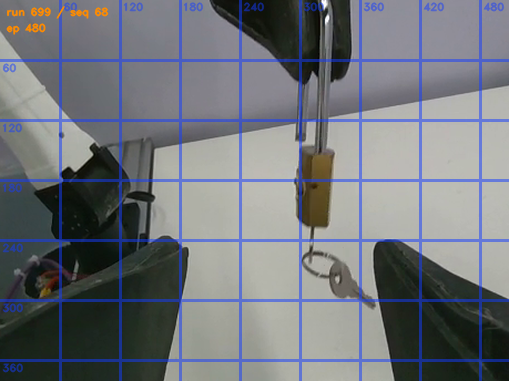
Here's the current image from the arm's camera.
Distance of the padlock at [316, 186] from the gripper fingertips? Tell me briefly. Approximately 24 millimetres.
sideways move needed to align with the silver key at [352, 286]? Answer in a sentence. It comes to 76 millimetres to the right.
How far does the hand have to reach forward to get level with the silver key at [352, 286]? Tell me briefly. Estimated 154 millimetres.
